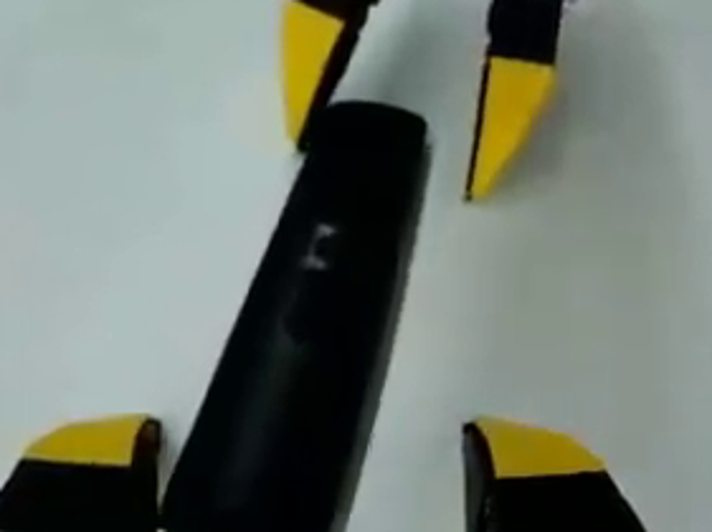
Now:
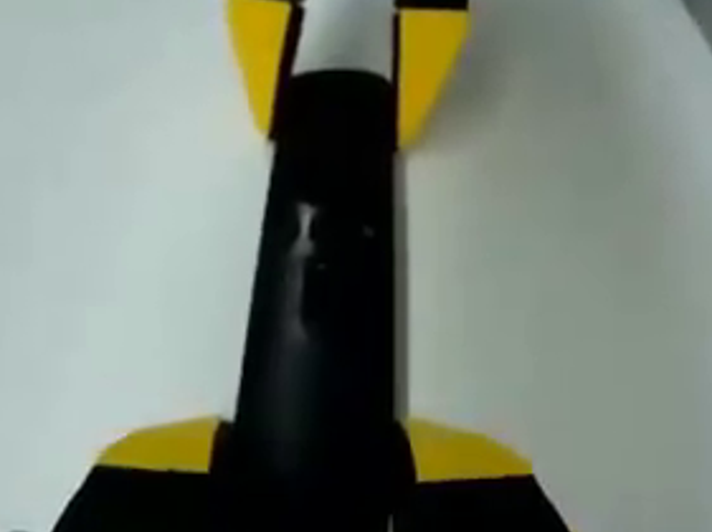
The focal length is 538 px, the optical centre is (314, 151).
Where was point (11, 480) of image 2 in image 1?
out of view
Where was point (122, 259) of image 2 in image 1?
[671, 314]
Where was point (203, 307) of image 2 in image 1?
out of view
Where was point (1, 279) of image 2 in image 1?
[559, 341]
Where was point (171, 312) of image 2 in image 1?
out of view
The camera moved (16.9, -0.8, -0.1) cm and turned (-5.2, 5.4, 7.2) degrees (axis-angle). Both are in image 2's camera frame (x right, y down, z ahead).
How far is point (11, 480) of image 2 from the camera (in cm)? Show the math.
In image 1: out of view, so can't triangulate
Estimated depth ≈ 11.2 cm
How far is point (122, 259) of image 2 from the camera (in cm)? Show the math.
In image 1: (671, 314)
Lens distortion: too large to triangulate
Estimated depth ≈ 15.9 cm
